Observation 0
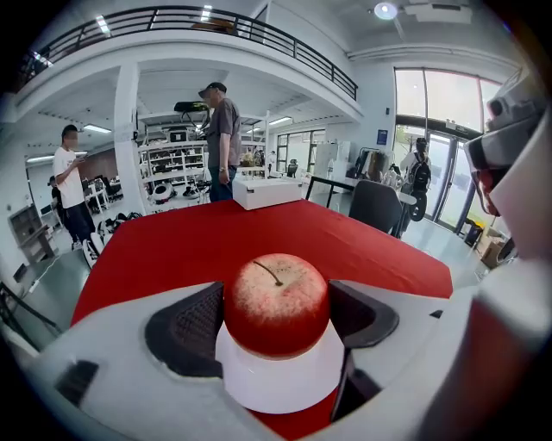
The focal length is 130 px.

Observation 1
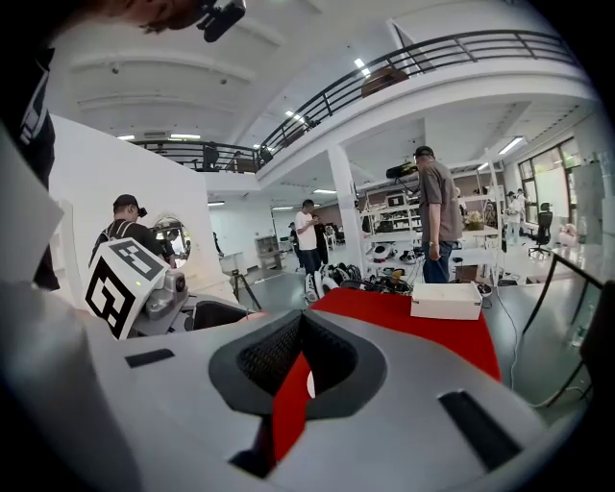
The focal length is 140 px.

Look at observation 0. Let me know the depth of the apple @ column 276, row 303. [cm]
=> It's 6.2 centimeters away.
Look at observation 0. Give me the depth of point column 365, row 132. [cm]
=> Estimated at 316.7 centimeters.
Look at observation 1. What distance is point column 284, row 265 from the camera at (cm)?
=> Somewhere near 497.3 centimeters.
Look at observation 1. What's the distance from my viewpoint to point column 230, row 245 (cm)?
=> Somewhere near 425.8 centimeters.
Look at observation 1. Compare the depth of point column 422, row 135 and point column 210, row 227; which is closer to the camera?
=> It's point column 210, row 227.
